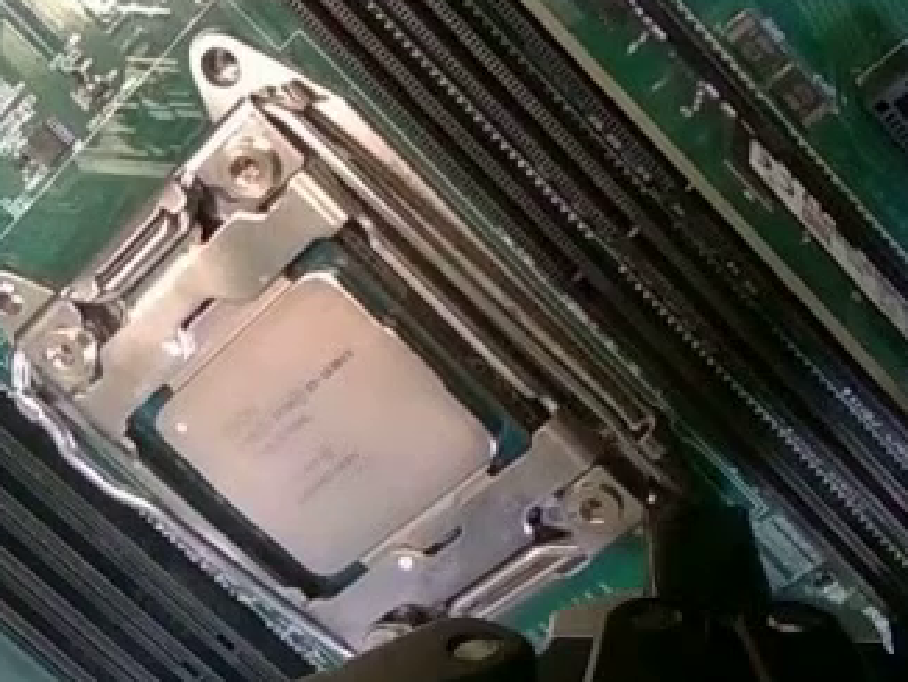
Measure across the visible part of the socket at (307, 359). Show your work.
Actual size ≈ 8.2 cm
Edge pixels: (142, 213), (555, 578)
Size in pixels = sqrt((555 - 142)^2 + (578 - 213)^2) = 551 px
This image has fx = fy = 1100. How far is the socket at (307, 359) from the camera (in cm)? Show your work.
Depth = focal length * actual size / size in pixels = 1100 * 8.2 / 551 = 16.4 cm
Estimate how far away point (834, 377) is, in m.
0.152
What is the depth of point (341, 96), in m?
0.150
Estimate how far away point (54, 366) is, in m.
0.168
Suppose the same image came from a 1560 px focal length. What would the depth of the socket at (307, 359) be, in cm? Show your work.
Depth = focal length * actual size / size in pixels = 1560 * 8.2 / 551 = 23.2 cm
